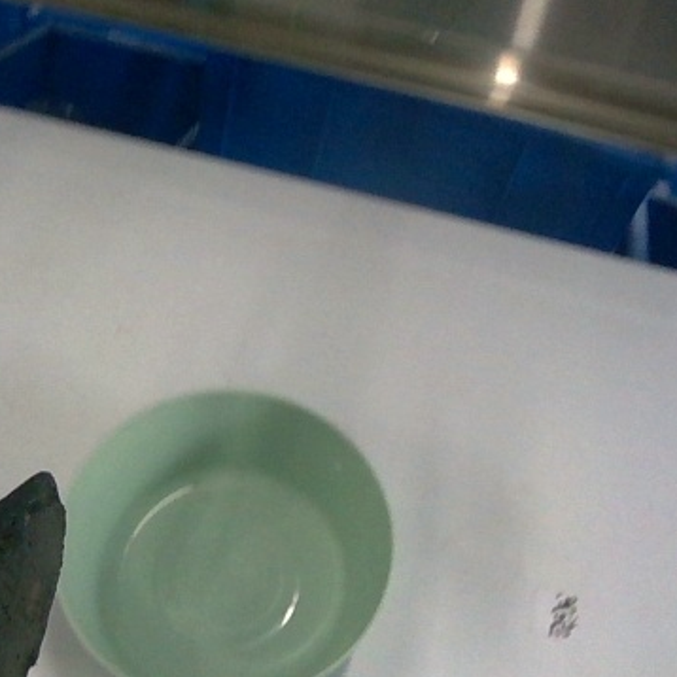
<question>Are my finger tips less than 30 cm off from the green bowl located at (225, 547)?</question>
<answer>yes</answer>
